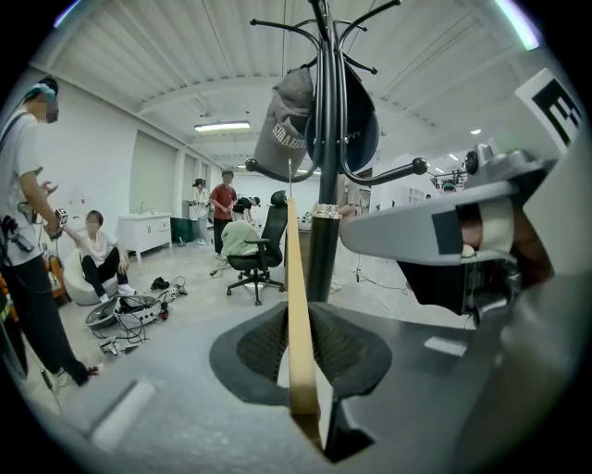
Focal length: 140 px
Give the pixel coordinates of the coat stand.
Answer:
(326,249)
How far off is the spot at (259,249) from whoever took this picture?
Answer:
4.4 feet.
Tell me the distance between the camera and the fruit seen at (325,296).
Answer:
No fruit in view, so I can't say.
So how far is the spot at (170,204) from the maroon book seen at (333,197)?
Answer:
I can't answer that: there isn't a maroon book in the photo.
